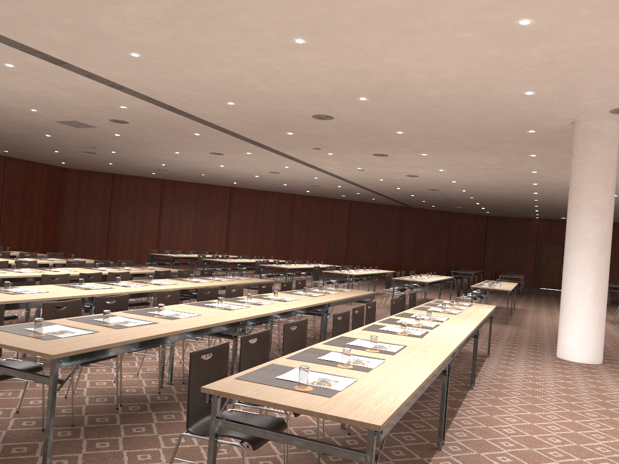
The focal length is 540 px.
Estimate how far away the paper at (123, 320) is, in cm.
446.3
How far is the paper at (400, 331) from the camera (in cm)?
516.9
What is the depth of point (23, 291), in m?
5.887
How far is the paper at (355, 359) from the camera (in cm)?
367.0
